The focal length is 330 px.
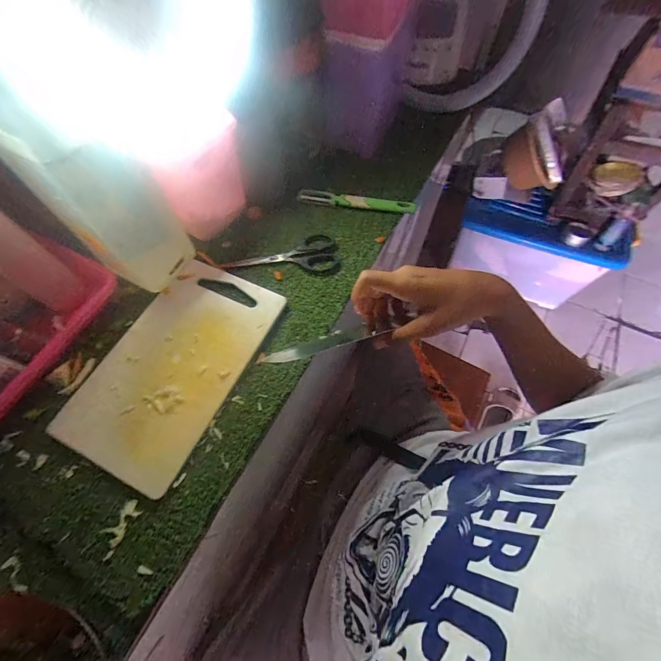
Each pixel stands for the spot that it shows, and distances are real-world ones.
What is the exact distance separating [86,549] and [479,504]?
0.34 m

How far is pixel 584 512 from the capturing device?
6.72 inches

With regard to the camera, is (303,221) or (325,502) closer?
(303,221)

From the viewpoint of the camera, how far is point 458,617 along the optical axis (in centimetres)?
18.2

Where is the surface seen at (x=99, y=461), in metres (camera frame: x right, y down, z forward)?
(-0.226, 0.128, 0.321)

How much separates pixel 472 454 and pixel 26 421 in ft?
1.52

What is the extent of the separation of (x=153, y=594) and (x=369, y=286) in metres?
0.33

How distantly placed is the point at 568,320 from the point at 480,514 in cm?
176.4

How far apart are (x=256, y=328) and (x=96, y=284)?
0.679ft

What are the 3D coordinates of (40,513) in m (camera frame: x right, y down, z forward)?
(-0.274, 0.173, 0.311)

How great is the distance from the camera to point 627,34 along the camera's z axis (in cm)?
110.3

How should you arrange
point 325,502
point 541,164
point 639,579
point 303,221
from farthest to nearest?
point 541,164 > point 325,502 > point 303,221 > point 639,579

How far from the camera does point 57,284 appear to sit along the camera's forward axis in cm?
37.7

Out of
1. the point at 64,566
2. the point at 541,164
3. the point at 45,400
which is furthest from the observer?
the point at 541,164

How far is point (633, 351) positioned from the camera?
1551 mm

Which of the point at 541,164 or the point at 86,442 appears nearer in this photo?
the point at 86,442

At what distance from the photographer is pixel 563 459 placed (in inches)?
8.51

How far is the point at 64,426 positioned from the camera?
1.113 ft

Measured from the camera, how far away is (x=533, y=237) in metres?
1.34

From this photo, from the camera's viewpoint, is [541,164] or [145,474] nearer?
[145,474]

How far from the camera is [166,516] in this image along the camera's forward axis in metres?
0.30

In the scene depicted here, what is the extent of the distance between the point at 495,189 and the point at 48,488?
1612 millimetres

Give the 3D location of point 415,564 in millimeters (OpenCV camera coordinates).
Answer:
(61, 170, 238)
